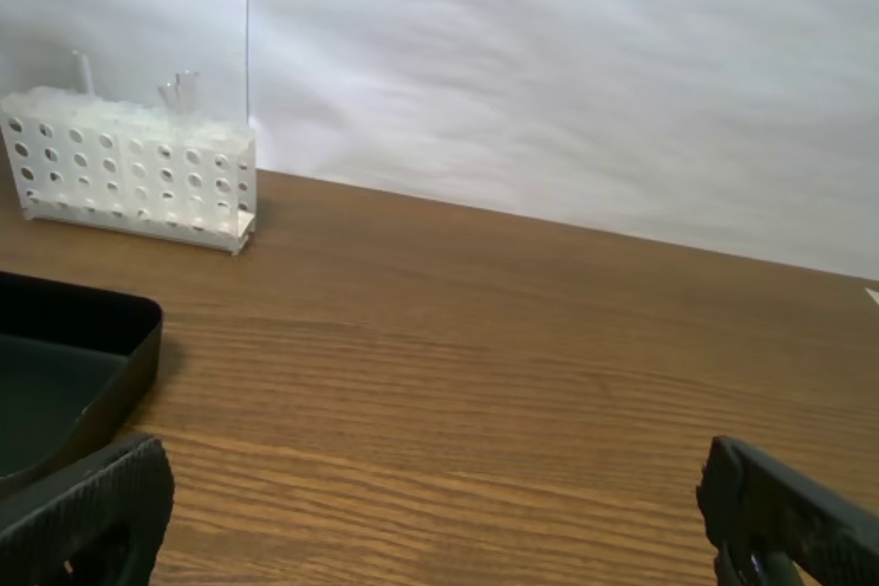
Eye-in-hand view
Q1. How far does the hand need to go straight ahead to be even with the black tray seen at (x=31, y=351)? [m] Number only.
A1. 0.194

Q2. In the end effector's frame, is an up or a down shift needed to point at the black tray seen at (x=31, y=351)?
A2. down

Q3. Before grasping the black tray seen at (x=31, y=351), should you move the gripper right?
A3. No.

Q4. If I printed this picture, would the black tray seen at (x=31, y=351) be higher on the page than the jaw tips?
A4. Yes.

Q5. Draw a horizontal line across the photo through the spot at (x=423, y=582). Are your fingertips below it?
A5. No.

